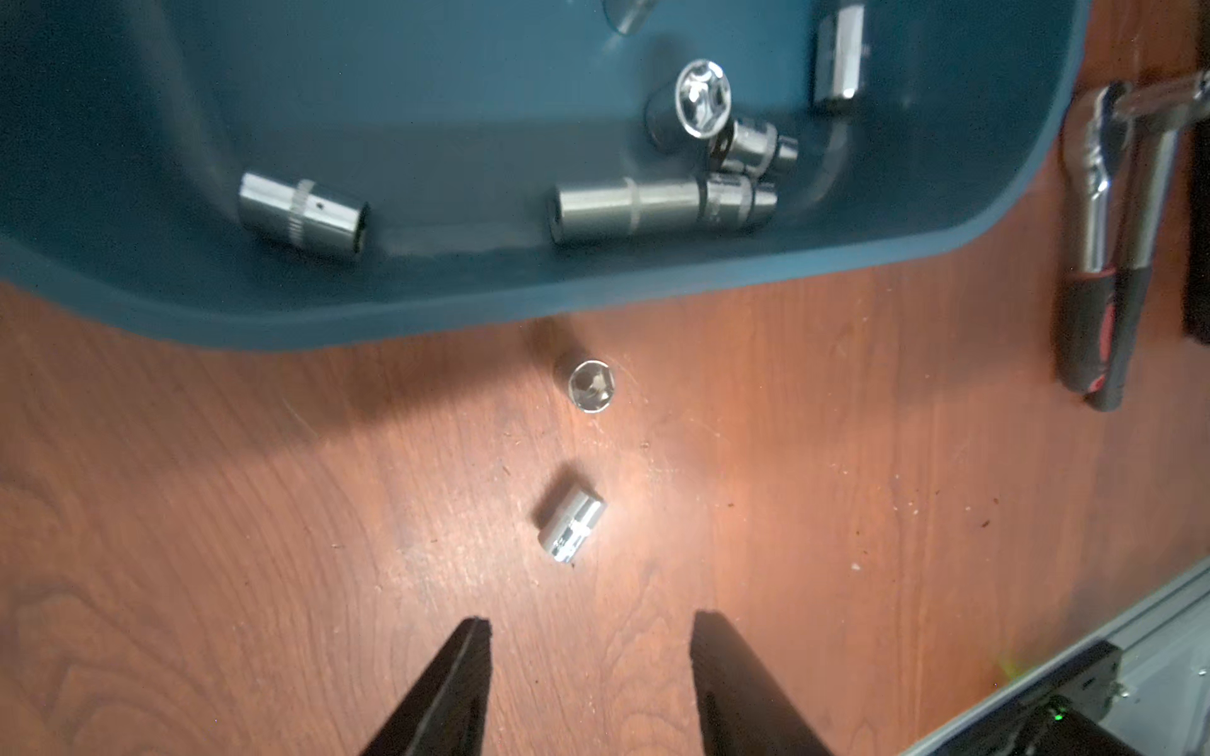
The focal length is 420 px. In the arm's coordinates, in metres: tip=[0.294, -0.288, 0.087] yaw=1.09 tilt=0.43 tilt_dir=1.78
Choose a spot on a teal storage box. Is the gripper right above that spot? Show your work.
Teal storage box: at (459, 313)
Spot straight below the gripper: (534, 484)
Offset right in the image ≈ -0.026 m
Offset up in the image ≈ 0.064 m
Image right, in the arm's axes = (cos(yaw), sin(yaw)) = (cos(1.09), sin(1.09)) = (0.462, 0.887)
Image up, in the arm's axes = (-sin(yaw), cos(yaw)) = (-0.887, 0.462)
Move = offset right × image right + offset up × image up = -0.026 × (0.462, 0.887) + 0.064 × (-0.887, 0.462) = (-0.069, 0.007) m
Target = tip + move = (0.294, -0.288) + (-0.069, 0.007) = (0.225, -0.281) m
Distance to move = √((-0.069)² + 0.007²) = 0.069 m
Lined up (within 0.02 m)? 0.069 ≥ 0.02, so no
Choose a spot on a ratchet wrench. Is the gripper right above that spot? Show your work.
Ratchet wrench: at (1100, 195)
Spot straight below the gripper: (534, 484)
Offset right in the image ≈ 0.296 m
Offset up in the image ≈ 0.114 m
Image right, in the arm's axes = (cos(yaw), sin(yaw)) = (cos(1.09), sin(1.09)) = (0.462, 0.887)
Image up, in the arm's axes = (-sin(yaw), cos(yaw)) = (-0.887, 0.462)
Move = offset right × image right + offset up × image up = 0.296 × (0.462, 0.887) + 0.114 × (-0.887, 0.462) = (0.036, 0.315) m
Target = tip + move = (0.294, -0.288) + (0.036, 0.315) = (0.330, 0.027) m
Distance to move = √(0.036² + 0.315²) = 0.317 m
Lined up (within 0.02 m)? 0.317 ≥ 0.02, so no
